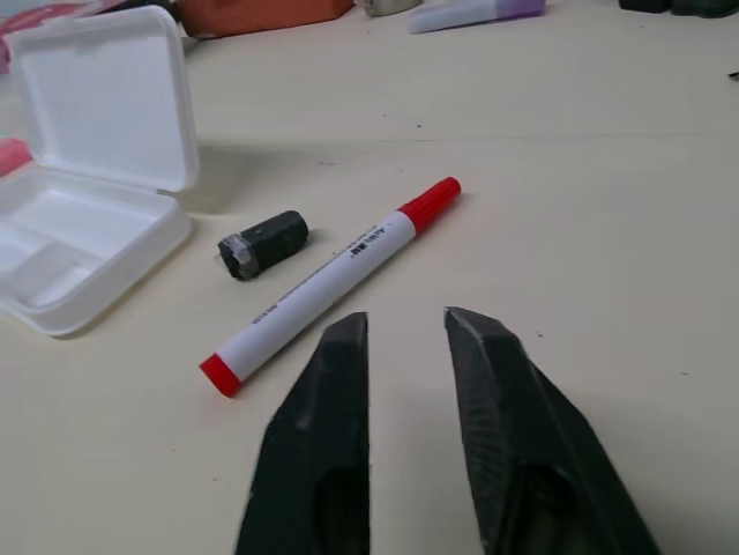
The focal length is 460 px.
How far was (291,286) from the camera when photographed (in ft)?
0.664

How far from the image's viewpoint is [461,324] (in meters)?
0.089

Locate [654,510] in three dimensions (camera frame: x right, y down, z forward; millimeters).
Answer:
(68, 55, 107)

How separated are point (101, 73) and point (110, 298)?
0.462ft

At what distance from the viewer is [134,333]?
20.0cm

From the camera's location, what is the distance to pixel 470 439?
0.082 m

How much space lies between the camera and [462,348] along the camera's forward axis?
0.289ft

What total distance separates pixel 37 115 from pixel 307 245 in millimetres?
245

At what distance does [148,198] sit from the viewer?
10.43 inches

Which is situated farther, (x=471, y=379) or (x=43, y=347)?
(x=43, y=347)

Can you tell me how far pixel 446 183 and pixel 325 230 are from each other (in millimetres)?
62

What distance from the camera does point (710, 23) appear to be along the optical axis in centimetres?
29.0

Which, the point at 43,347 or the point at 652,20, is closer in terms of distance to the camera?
the point at 43,347

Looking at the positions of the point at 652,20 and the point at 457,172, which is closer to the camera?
the point at 457,172

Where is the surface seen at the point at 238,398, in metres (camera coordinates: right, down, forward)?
(-0.045, 0.043, 0.163)

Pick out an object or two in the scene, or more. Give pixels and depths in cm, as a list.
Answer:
- small black cap [261,245]: 19.8 cm

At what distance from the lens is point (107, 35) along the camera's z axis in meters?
0.250

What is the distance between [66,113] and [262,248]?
202 mm
